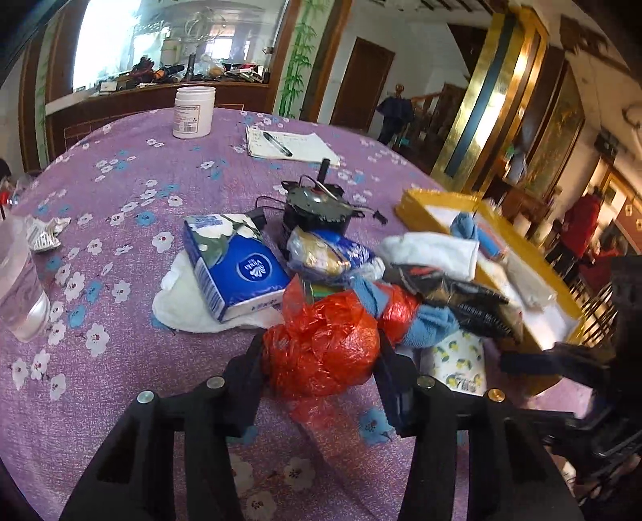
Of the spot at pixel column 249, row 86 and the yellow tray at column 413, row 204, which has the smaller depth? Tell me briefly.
Going with the yellow tray at column 413, row 204.

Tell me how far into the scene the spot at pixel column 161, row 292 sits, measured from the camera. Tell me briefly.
It's about 5.7 in away.

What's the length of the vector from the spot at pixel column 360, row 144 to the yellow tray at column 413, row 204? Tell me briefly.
About 17.2 in apart.

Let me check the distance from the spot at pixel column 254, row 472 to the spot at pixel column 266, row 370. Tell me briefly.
roughly 2.4 in

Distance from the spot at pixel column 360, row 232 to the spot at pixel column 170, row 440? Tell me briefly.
Roughly 10.4 in.

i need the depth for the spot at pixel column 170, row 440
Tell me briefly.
Maybe 2.3 in.

